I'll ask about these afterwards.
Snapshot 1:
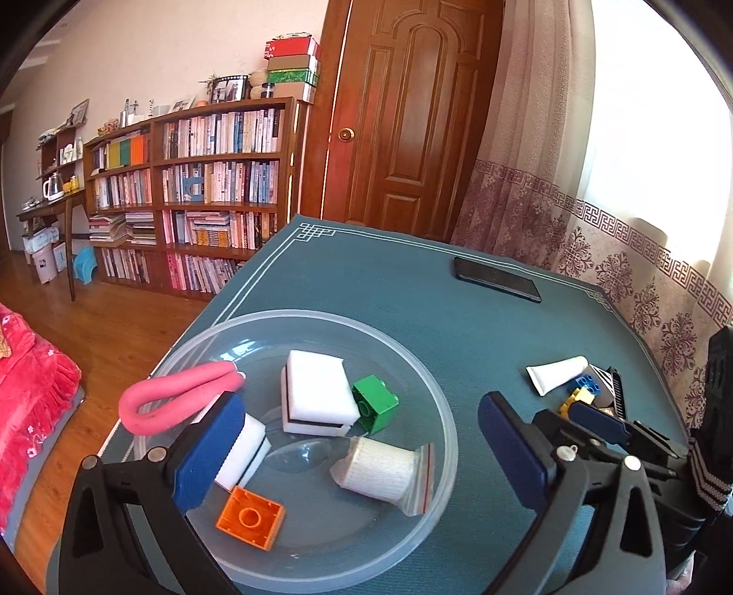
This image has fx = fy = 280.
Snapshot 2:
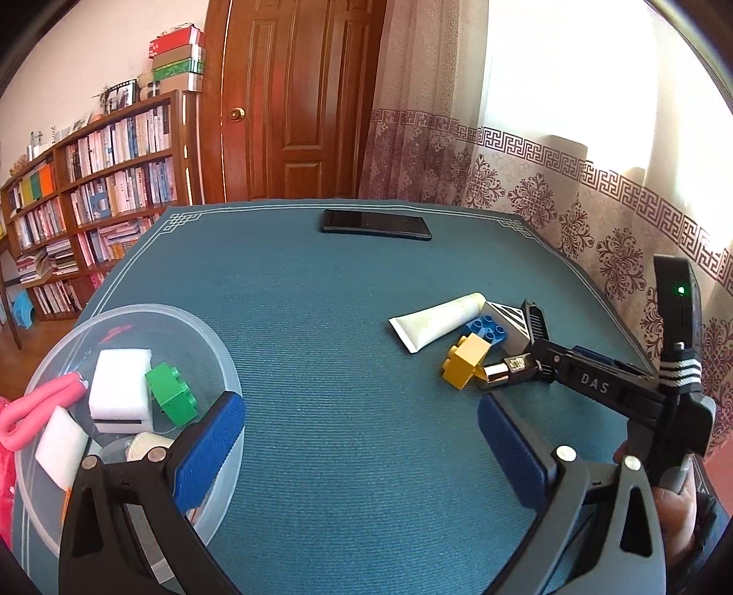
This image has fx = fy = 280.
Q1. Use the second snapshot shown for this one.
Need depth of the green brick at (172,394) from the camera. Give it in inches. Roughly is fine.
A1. It's about 6 in away.

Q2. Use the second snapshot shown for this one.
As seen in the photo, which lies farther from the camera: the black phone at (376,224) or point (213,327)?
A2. The black phone at (376,224), by depth.

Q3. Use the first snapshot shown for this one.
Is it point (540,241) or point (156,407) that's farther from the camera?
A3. Point (540,241) is the farther one.

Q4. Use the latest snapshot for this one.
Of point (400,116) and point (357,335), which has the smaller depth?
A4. Point (357,335) is closer to the camera.

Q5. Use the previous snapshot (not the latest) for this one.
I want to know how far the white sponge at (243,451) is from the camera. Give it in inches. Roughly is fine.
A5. I'd say 6 in.

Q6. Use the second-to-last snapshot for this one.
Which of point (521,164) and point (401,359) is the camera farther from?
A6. Point (521,164), it's more distant.

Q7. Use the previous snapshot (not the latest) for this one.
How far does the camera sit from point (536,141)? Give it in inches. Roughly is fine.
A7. The depth is 24 in.

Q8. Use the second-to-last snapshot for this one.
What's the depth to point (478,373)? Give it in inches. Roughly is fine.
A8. The camera is 11 in from point (478,373).

